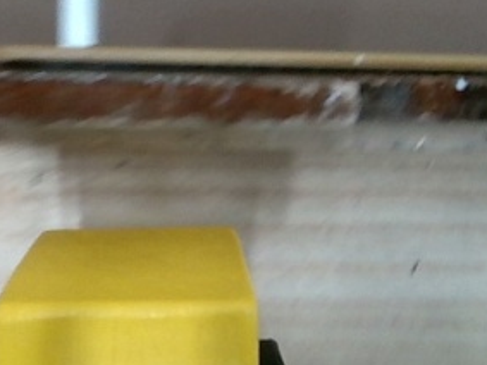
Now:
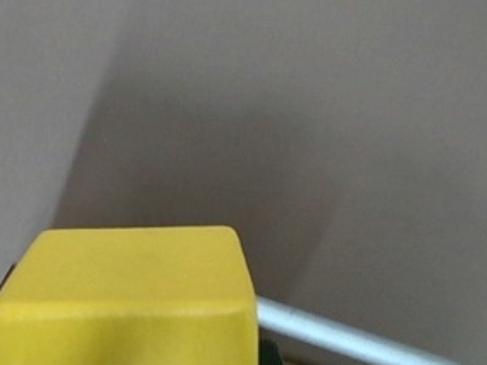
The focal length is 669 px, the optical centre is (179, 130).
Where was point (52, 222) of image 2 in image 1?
out of view
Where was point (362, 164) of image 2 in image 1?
out of view
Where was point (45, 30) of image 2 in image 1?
out of view
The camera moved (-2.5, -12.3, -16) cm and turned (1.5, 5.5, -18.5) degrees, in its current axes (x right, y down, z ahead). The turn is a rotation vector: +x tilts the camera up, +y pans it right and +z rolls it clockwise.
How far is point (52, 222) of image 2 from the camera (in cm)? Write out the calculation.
Same point in image 1: out of view, so can't triangulate
Depth: about 45.3 cm
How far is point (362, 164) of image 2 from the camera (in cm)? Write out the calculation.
Same point in image 1: out of view, so can't triangulate
Depth: about 44.8 cm
